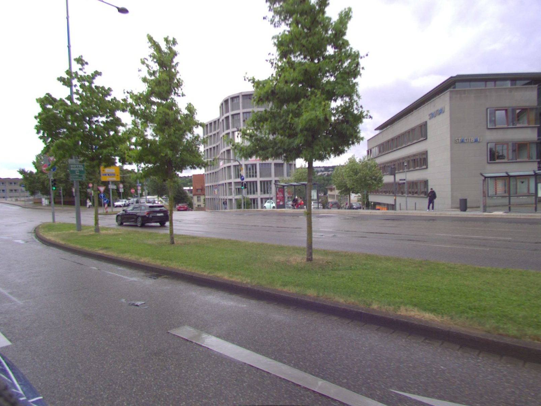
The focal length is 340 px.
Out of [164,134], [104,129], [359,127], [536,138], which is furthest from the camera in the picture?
[536,138]

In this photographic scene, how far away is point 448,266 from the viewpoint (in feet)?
23.9

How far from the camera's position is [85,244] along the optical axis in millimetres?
12108

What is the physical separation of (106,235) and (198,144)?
7.28 m

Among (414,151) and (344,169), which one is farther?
(414,151)

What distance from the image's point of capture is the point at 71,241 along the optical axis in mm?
13534

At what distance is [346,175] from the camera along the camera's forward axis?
118 feet

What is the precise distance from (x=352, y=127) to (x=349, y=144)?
54 centimetres

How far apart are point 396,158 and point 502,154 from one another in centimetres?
1398

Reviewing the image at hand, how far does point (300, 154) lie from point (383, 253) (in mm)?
4703

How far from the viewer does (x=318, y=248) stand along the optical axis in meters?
11.5

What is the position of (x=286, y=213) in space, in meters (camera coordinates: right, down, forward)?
(1.63, 1.03, 32.99)

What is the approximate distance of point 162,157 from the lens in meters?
10.4

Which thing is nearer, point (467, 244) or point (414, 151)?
point (467, 244)

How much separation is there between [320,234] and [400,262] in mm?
8030

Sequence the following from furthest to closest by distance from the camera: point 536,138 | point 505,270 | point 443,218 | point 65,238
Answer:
point 536,138, point 443,218, point 65,238, point 505,270

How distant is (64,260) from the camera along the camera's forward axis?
9.55 metres

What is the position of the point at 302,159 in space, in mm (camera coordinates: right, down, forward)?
(724, -961, 7651)

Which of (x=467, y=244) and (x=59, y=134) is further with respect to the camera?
(x=59, y=134)

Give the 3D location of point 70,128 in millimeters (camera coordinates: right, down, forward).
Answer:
(-8761, -3181, 14954)

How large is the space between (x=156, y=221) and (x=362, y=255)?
14.6 meters

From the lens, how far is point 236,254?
893cm

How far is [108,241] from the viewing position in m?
13.3
